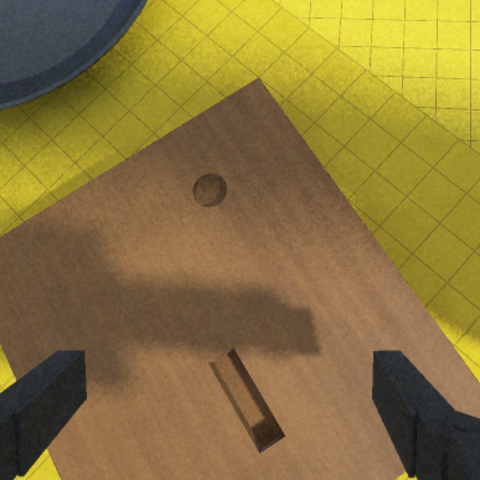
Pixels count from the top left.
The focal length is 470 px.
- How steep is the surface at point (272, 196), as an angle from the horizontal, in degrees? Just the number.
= 0
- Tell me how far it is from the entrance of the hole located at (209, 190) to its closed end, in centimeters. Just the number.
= 0.4
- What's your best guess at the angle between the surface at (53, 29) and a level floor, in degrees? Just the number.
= 0
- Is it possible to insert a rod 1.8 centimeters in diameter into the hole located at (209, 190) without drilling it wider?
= nope
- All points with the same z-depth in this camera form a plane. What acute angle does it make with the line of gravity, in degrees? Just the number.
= 75
